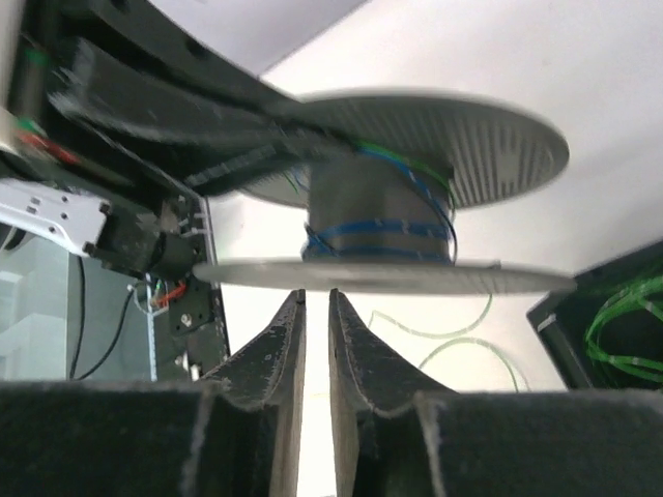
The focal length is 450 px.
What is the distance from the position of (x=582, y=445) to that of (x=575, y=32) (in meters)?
0.53

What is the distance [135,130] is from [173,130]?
1.4 centimetres

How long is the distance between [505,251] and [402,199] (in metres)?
0.24

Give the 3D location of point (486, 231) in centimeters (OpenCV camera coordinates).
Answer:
(14.9, -1.6, 43.3)

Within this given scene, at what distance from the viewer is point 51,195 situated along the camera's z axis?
453mm

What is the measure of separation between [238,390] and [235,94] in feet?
0.44

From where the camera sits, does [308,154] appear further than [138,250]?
No

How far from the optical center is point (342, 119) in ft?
0.63

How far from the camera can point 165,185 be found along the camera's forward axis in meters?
0.20

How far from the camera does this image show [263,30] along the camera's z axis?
0.68 metres

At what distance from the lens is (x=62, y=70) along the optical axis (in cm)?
12.7

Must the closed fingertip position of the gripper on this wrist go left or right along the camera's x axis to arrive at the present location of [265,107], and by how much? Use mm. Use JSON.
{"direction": "left", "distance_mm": 22}

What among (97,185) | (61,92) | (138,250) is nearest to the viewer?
(61,92)

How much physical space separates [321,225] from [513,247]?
0.833 feet

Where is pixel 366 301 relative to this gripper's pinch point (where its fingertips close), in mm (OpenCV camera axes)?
(41, 39, 322)

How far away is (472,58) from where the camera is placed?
19.75 inches

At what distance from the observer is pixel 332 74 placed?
1.973ft

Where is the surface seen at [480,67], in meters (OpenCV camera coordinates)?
(0.164, -0.200, 0.495)

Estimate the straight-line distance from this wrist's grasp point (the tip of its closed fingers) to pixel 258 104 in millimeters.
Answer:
85

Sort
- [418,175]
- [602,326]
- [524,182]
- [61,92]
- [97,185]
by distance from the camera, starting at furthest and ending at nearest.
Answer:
[602,326]
[524,182]
[418,175]
[97,185]
[61,92]

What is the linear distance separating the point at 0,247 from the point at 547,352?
87.1 cm

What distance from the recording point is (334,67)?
0.60m

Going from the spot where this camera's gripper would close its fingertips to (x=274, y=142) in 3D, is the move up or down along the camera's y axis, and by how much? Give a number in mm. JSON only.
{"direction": "up", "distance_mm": 63}

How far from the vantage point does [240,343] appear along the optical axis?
533mm

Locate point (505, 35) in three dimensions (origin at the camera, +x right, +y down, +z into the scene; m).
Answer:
(0.190, -0.234, 0.492)

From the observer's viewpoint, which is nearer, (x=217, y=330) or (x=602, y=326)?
(x=602, y=326)

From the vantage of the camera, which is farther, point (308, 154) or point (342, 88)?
point (342, 88)
